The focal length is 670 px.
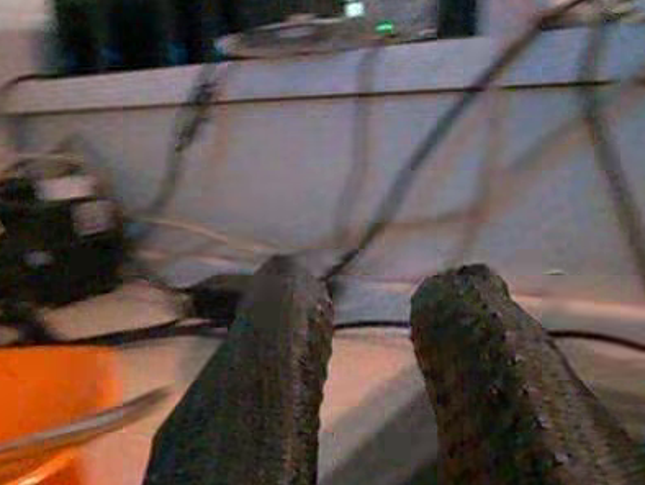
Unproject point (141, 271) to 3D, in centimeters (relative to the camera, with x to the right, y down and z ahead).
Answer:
(-19.3, 3.0, 70.3)

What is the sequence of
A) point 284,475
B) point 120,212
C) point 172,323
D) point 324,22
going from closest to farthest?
point 284,475
point 324,22
point 172,323
point 120,212

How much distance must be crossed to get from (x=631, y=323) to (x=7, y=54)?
2.534 ft

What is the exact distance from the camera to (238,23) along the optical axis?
661mm

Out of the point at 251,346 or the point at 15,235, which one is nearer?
the point at 251,346

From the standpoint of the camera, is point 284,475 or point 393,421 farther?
point 393,421

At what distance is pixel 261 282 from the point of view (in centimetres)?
9.5

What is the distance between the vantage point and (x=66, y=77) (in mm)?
751

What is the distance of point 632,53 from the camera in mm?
398

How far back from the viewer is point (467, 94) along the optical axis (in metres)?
0.462

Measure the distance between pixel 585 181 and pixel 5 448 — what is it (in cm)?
37.3

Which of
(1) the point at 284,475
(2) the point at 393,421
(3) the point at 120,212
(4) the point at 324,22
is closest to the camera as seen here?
(1) the point at 284,475

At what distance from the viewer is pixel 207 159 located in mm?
647

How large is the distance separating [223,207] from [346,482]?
0.357m

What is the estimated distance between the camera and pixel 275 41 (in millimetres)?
520

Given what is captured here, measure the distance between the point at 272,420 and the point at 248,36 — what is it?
1.644ft

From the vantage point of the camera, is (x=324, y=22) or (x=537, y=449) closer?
(x=537, y=449)

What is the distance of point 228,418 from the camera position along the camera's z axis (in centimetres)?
6.6

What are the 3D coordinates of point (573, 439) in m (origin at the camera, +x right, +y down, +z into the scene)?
(0.025, 0.019, 0.064)

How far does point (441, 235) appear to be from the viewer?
0.516 m

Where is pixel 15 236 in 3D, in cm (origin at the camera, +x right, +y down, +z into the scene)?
(-30.9, -0.6, 66.5)

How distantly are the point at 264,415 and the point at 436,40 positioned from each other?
17.96 inches

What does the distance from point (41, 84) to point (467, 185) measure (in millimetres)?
543
